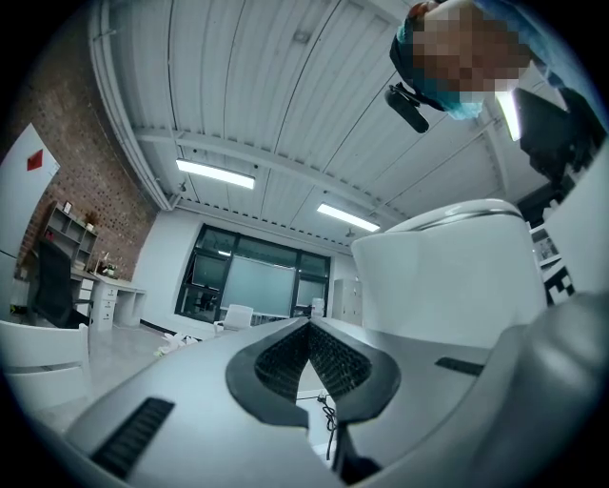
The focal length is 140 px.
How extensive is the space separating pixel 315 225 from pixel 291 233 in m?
0.651

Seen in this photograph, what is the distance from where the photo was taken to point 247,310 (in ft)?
7.309

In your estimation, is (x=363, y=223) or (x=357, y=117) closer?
(x=357, y=117)

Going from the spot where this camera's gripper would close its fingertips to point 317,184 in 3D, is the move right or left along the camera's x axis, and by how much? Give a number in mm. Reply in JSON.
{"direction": "right", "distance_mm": 138}

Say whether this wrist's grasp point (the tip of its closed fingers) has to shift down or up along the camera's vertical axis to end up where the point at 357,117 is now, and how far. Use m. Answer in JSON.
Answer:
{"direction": "up", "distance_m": 1.379}

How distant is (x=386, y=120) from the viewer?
1102 millimetres

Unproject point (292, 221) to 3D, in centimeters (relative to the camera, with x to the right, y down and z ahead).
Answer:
(-32.5, -54.1, 326.4)

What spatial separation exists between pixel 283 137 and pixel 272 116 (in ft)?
0.920

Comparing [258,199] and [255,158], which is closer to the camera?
[255,158]

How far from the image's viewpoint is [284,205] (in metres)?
2.738

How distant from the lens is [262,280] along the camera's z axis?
324.8 centimetres

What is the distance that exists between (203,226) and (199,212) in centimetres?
40.3

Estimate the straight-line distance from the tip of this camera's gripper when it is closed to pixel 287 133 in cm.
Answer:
191.2

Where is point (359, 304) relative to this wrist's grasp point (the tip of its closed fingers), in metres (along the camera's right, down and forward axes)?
(1.255, 1.380, 3.081)

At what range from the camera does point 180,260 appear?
2449 mm

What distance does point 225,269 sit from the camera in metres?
2.997

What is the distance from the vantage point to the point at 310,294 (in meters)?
3.592

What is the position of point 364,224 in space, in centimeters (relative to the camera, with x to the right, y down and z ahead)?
(98.6, -34.9, 231.4)

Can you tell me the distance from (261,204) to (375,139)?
7.461 ft

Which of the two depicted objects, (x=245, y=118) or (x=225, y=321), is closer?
(x=245, y=118)

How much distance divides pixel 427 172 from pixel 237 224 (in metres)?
3.693

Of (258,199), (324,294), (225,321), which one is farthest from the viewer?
(324,294)

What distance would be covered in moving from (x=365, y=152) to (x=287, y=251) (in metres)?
2.885

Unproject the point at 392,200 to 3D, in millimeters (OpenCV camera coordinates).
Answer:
(1462, -758, 2174)

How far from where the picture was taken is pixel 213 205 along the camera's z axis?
2898 mm

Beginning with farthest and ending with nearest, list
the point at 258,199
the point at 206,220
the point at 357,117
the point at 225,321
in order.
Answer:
1. the point at 206,220
2. the point at 258,199
3. the point at 225,321
4. the point at 357,117

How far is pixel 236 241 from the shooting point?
3288 millimetres
